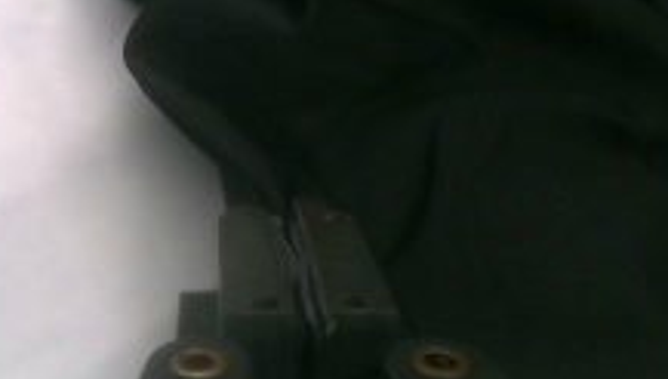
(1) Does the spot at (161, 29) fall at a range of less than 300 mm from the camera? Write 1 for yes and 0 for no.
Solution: 1
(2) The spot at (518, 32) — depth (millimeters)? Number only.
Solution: 198
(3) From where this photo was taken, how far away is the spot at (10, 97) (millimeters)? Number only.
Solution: 124
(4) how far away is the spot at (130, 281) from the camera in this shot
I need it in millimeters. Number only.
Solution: 126
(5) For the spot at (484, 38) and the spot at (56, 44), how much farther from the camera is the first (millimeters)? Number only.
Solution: 60
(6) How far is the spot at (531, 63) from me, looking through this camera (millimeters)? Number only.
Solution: 198
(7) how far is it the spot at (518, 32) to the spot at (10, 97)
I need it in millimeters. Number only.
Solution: 137
